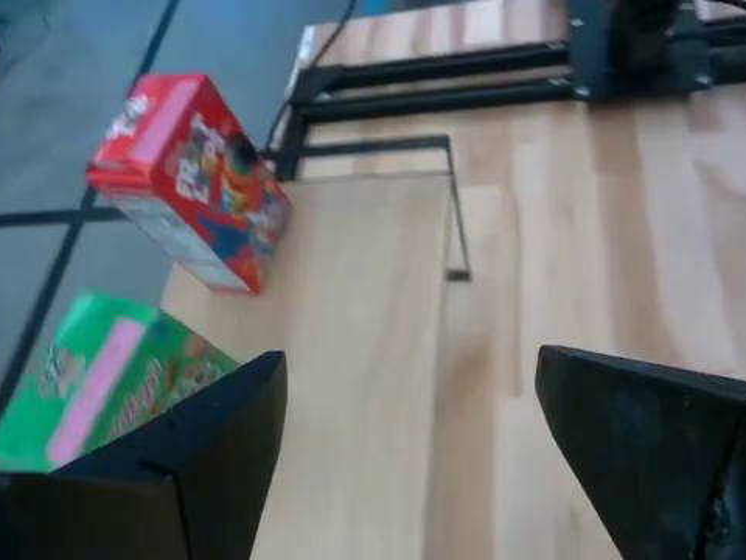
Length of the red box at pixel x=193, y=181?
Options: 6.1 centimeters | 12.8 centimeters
12.8 centimeters
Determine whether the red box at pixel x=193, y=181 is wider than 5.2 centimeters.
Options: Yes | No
Yes
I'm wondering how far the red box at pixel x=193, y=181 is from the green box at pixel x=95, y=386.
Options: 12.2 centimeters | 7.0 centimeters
12.2 centimeters
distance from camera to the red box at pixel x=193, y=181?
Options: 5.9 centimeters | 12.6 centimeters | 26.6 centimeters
26.6 centimeters
